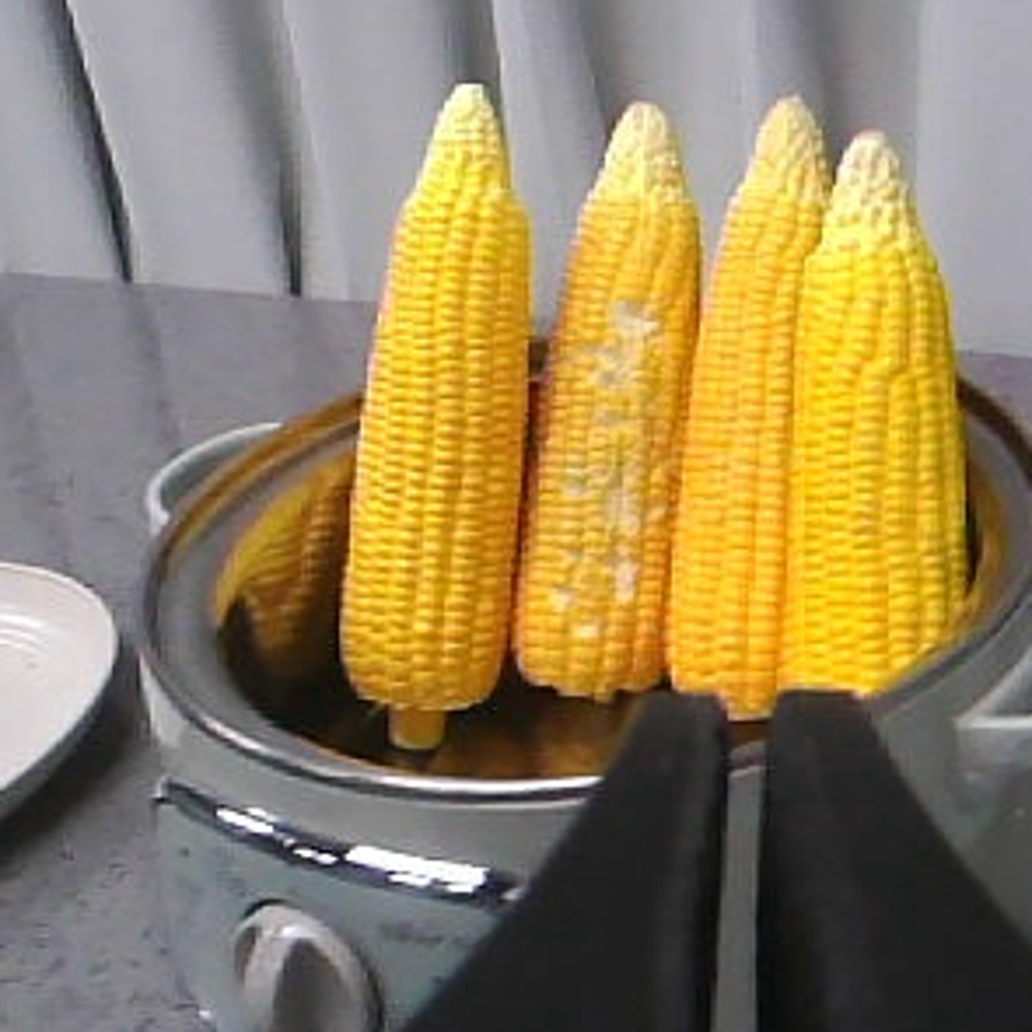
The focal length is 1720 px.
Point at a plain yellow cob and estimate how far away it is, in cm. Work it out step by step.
Pixel: (449, 362)
Endpoints: (413, 747), (473, 85)
Size in the image = sqrt((473 - 413)^2 + (747 - 85)^2) = 665 px
Physical size: about 19.5 cm
Depth = focal length * physical size / size in the image = 1720 * 19.5 / 665 = 50.4 cm
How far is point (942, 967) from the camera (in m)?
0.08
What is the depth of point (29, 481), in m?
0.80
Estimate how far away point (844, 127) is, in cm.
83.1
